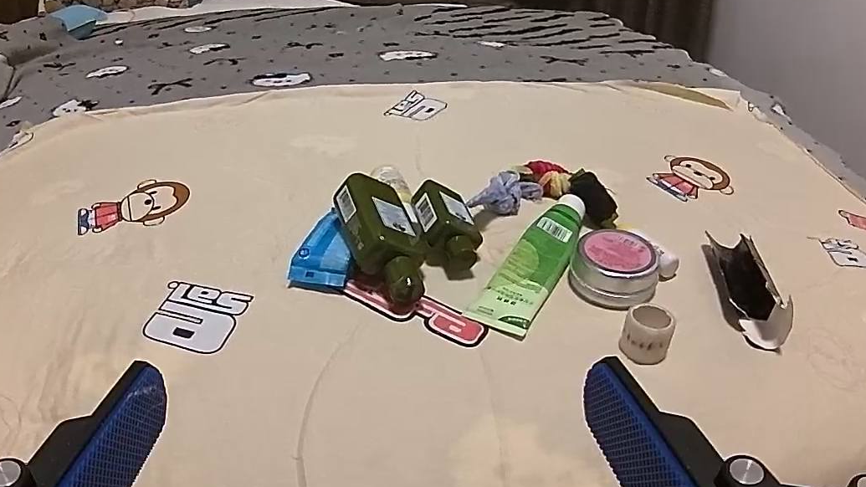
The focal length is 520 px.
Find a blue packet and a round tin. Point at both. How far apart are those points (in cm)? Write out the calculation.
Blue packet: pixel (317, 254), depth ≈ 36.2 cm
Round tin: pixel (617, 263), depth ≈ 33.8 cm
Difference in the image plane ≈ 21.3 cm
Depth difference = 36.2 - 33.8 = 2.4 cm
Total distance = √(difference in the image plane² + depth difference²) = √(21.3² + 2.4²) = 21.4 cm
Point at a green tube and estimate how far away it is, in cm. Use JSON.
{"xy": [533, 263], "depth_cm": 37.1}
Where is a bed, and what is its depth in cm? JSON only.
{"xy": [378, 476], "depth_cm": 23.8}
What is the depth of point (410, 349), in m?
0.31
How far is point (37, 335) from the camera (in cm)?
31.5
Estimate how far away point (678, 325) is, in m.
0.31
